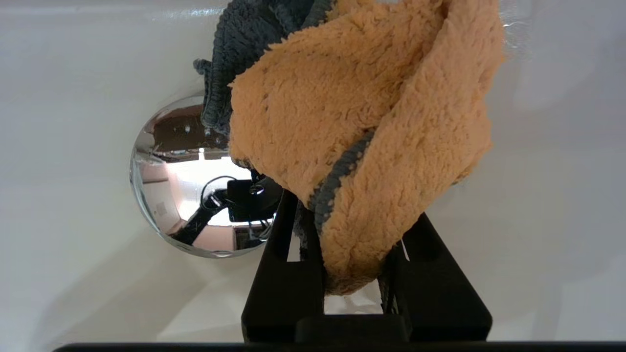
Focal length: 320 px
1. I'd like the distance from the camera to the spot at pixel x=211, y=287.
The range from the camera to the spot at pixel x=211, y=287 is 16.6 cm.
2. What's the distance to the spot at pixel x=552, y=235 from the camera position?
The spot at pixel x=552, y=235 lies at roughly 14.8 cm from the camera.
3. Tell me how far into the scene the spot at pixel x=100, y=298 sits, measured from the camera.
The distance between the camera and the spot at pixel x=100, y=298 comes out to 16.3 cm.
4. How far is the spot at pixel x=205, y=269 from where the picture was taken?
Relative to the camera, the spot at pixel x=205, y=269 sits at a depth of 16.4 cm.
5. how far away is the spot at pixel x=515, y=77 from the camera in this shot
The depth of the spot at pixel x=515, y=77 is 13.7 cm.
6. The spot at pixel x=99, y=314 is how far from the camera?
In this image, the depth of the spot at pixel x=99, y=314 is roughly 16.4 cm.
